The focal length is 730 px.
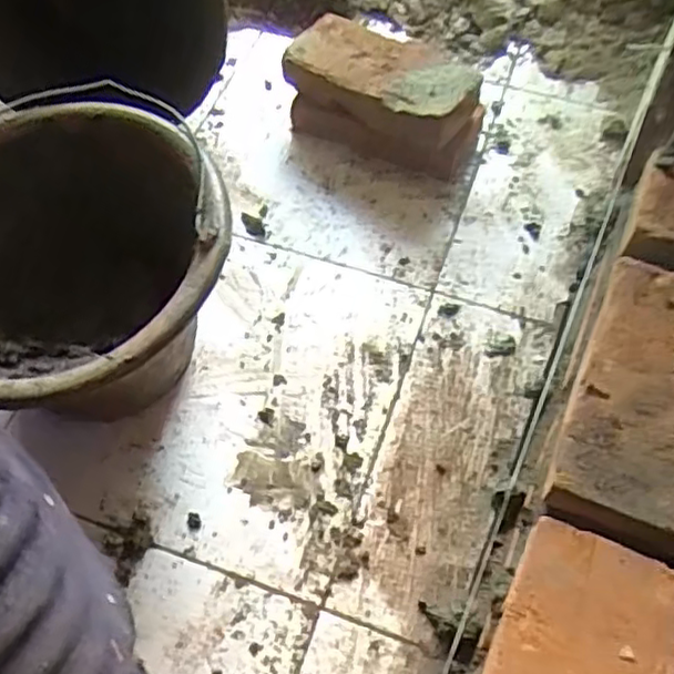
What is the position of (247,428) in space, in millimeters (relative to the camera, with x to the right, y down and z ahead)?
(-75, 77, 612)

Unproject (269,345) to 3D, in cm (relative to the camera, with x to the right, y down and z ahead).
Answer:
(-6.0, 0.7, 65.5)

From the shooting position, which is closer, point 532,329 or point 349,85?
point 532,329

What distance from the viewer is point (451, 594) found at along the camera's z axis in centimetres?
53.7

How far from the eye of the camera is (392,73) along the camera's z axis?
721mm

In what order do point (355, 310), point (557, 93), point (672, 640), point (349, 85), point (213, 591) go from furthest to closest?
point (557, 93), point (349, 85), point (355, 310), point (213, 591), point (672, 640)

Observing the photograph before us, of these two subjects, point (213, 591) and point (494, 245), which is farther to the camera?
point (494, 245)

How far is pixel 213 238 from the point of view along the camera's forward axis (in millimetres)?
507

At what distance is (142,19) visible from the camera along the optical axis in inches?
28.60

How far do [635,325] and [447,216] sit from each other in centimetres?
26.9

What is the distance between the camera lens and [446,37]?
0.88m

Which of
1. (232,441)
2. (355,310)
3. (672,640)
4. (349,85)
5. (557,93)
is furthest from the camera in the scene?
(557,93)

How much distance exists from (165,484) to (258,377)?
12.1 centimetres

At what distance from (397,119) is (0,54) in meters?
0.38

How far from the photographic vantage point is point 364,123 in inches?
28.64

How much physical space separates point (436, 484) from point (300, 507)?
11.0 cm

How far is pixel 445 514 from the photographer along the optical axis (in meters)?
0.58

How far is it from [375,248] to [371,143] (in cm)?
11.5

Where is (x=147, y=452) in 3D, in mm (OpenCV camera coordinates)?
(-156, 96, 602)

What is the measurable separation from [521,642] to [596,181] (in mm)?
507

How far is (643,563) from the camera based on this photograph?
1.377 feet

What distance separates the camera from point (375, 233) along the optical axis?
718 mm

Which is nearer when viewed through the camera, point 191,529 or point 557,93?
point 191,529
